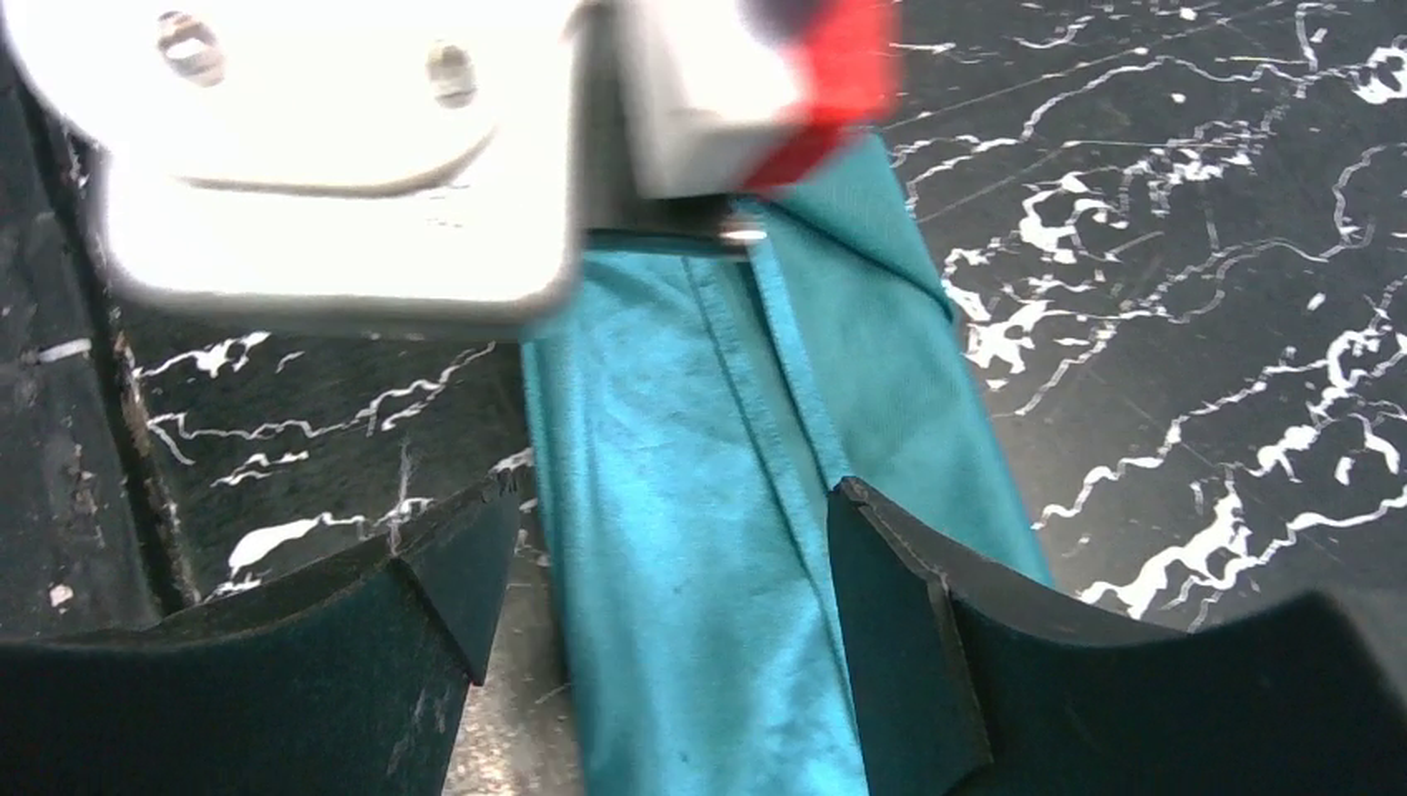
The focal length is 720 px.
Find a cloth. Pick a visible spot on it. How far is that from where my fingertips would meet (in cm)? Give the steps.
Where the fingertips would meet: at (666, 490), depth ≈ 14.9 cm
Cloth: at (749, 377), depth ≈ 24.4 cm
Ahead = object depth - fingertip depth = 24.4 - 14.9 = 9.5 cm
Right of the fingertips ≈ 2.3 cm
Down from the fingertips ≈ -2.7 cm
Distance = sqrt(ahead^2 + right^2 + down^2) = sqrt(9.5^2 + 2.3^2 + (-2.7)^2) = 10.1 cm
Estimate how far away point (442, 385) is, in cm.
23.6
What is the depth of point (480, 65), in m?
0.060
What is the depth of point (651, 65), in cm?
6.1
